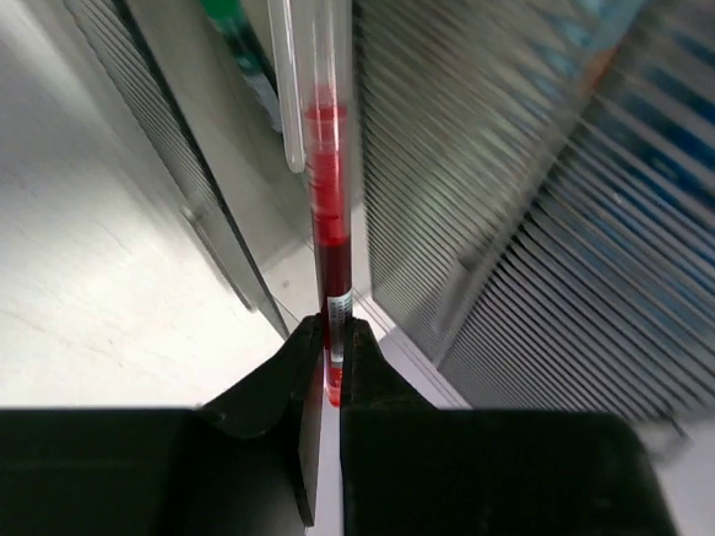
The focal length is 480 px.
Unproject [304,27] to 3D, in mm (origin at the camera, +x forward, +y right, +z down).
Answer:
(97, -11, -48)

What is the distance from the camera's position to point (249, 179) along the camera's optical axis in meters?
0.212

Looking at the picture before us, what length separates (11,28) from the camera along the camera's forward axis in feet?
0.366

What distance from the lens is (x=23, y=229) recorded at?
153 millimetres

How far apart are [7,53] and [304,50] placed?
2.96 inches

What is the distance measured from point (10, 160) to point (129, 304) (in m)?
0.099

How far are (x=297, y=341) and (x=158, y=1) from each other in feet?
0.317

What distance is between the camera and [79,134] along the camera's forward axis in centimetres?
14.2

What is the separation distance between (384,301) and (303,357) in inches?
5.30

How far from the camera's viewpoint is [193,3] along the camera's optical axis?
0.437 feet

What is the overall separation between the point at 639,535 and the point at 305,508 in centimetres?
8.5

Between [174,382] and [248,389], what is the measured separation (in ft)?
0.835

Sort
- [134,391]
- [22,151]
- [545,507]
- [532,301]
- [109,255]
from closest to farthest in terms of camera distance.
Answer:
1. [545,507]
2. [532,301]
3. [22,151]
4. [109,255]
5. [134,391]

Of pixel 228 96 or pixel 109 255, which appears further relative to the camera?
pixel 109 255

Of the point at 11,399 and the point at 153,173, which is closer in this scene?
the point at 153,173

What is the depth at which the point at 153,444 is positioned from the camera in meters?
0.037

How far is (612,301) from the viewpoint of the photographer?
86 millimetres

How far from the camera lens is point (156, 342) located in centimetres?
26.2

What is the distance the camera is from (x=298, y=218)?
0.268m

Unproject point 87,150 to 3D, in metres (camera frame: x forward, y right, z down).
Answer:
(0.148, -0.084, -0.037)

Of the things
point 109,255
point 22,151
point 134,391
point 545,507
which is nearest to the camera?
point 545,507

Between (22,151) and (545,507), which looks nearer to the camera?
(545,507)

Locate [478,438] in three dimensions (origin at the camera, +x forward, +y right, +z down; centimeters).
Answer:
(3.3, 0.8, 1.2)
